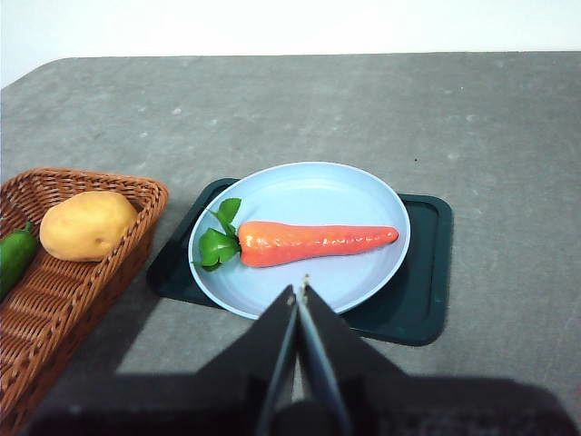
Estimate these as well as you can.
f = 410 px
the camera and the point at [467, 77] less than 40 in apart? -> Yes
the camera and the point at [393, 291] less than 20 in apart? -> Yes
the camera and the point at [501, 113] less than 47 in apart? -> Yes
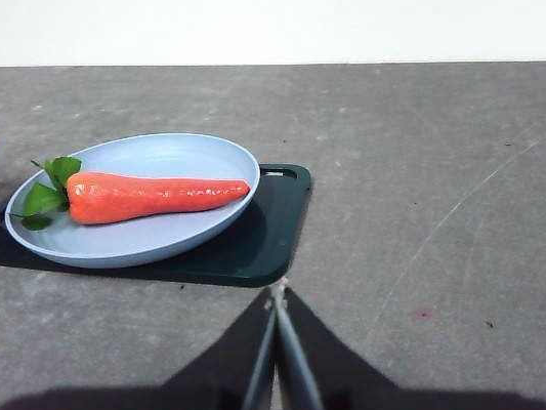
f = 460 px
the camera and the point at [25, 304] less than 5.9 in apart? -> No
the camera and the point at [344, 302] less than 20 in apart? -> Yes
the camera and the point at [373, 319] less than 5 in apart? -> No
